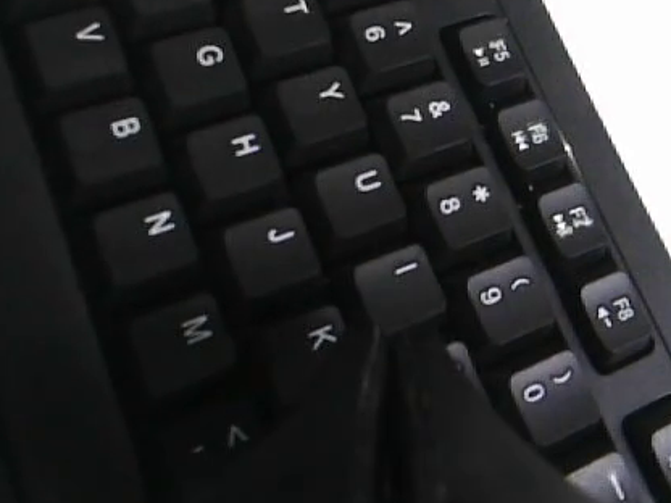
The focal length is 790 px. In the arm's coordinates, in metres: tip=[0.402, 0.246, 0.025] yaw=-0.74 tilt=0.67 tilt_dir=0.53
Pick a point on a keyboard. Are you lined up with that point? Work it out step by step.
Keyboard: at (213, 103)
Spot straight below the gripper: (362, 424)
Offset right in the picture ≈ -0.029 m
Offset up in the picture ≈ 0.057 m
Picture right, in the arm's axes = (cos(yaw), sin(yaw)) = (cos(-0.74), sin(-0.74)) = (0.738, -0.674)
Picture up, in the arm's axes = (-sin(yaw), cos(yaw)) = (0.674, 0.738)
Move = offset right × picture right + offset up × picture up = -0.029 × (0.738, -0.674) + 0.057 × (0.674, 0.738) = (0.017, 0.062) m
Target = tip + move = (0.402, 0.246) + (0.017, 0.062) = (0.419, 0.308) m
Length of the move = √(0.017² + 0.062²) = 0.064 m
Lined up (within 0.02 m)? 0.064 ≥ 0.02, so no
